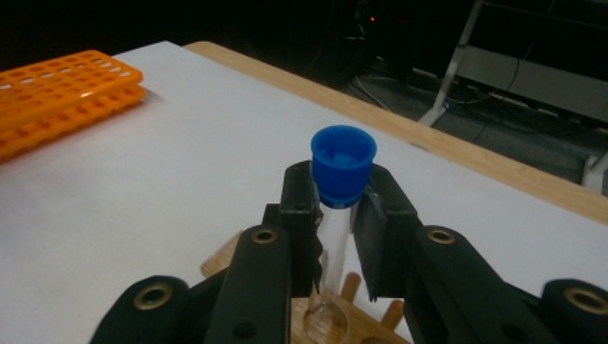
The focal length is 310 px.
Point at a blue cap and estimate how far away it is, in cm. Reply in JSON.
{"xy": [343, 146], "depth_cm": 7.2}
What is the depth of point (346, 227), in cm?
8.6
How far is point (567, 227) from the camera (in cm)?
33.7
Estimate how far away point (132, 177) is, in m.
0.347
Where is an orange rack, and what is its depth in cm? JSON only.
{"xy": [63, 92], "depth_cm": 38.2}
